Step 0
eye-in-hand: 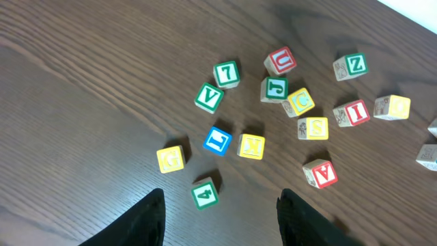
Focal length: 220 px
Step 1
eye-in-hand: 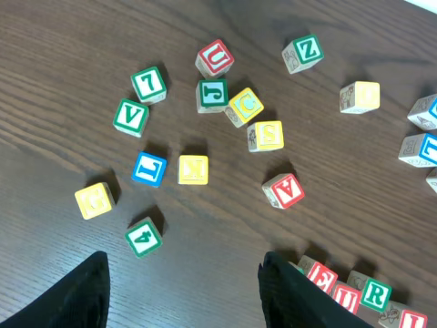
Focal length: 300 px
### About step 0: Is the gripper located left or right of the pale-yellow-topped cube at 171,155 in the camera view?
right

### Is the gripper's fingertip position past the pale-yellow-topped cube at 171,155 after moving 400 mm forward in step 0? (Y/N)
Y

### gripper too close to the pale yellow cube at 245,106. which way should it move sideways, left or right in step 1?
left

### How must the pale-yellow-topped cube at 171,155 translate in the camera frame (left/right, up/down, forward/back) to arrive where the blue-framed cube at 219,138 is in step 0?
right by 62 mm, up by 20 mm, forward by 5 mm

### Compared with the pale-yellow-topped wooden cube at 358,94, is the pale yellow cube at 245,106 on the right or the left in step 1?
left

